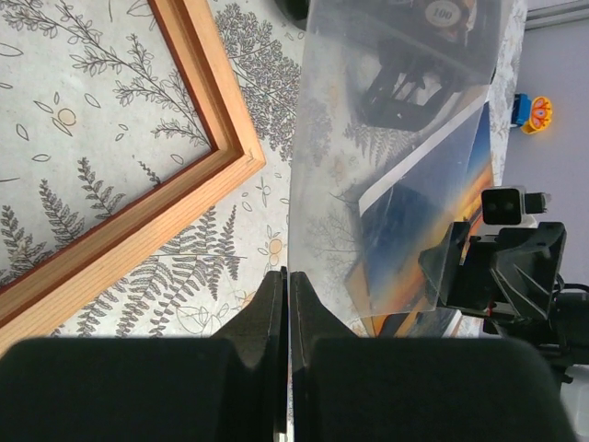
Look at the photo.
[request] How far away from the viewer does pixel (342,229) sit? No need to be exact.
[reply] 348mm
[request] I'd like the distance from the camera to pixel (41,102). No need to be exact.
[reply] 168mm
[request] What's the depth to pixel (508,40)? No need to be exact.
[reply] 670mm
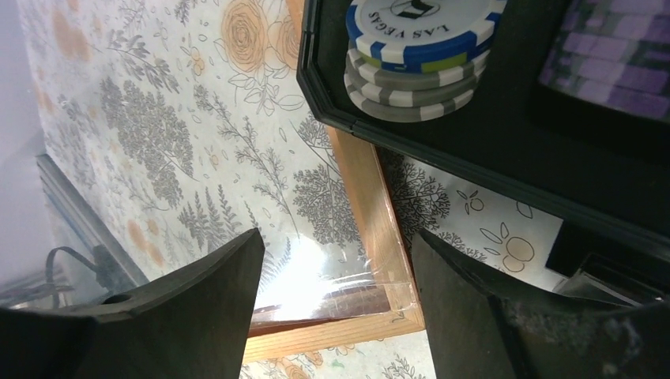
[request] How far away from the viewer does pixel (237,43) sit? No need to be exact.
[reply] 198mm
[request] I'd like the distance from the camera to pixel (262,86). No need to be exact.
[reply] 197mm
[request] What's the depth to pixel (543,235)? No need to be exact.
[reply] 132mm
